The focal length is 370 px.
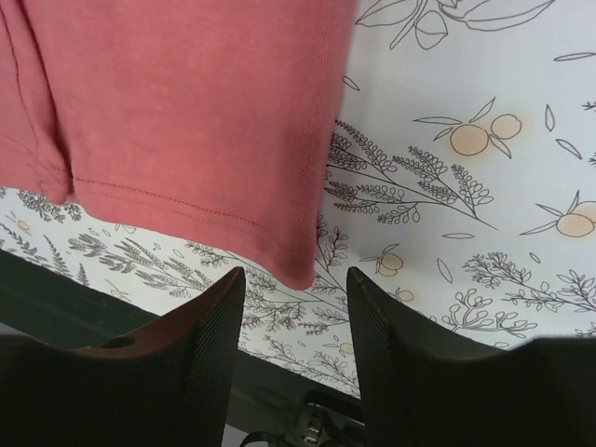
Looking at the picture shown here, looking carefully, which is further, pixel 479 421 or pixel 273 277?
pixel 273 277

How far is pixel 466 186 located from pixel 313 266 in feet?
0.227

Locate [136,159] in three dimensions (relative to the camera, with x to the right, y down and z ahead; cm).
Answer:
(-7.2, -3.0, 16.3)

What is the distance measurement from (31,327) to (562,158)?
0.409 metres

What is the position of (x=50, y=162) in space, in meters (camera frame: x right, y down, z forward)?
(-0.118, -0.031, 0.172)

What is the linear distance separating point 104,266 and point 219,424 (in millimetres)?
167

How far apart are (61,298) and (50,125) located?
0.167 metres

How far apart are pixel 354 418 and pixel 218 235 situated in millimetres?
157

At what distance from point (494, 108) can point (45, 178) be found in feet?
0.640

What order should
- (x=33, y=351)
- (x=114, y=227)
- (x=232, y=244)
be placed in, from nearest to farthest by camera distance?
(x=33, y=351) < (x=232, y=244) < (x=114, y=227)

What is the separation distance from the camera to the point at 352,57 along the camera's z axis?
4.52 inches

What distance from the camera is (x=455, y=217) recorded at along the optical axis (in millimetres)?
135

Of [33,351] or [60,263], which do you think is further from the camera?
[60,263]

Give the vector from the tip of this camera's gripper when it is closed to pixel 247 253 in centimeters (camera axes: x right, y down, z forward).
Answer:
(-2.3, -0.7, 2.4)

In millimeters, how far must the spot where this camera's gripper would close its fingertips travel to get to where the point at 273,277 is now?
41

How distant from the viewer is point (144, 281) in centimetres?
22.7

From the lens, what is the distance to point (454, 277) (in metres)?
0.151

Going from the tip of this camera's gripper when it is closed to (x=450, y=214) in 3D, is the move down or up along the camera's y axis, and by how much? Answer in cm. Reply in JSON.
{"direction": "up", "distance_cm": 2.4}

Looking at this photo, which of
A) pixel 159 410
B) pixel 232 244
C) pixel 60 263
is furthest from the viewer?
pixel 60 263

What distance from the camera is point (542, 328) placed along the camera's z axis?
0.152 meters

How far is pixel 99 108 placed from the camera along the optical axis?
0.501 ft

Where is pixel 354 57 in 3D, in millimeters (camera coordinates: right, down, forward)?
(18, -54, 115)

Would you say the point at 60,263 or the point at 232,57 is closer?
the point at 232,57

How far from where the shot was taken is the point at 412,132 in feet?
0.402

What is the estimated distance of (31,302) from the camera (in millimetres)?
299

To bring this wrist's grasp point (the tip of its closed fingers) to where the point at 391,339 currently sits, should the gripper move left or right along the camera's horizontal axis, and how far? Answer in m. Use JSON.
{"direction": "right", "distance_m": 0.021}

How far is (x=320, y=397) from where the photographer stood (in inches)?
9.54
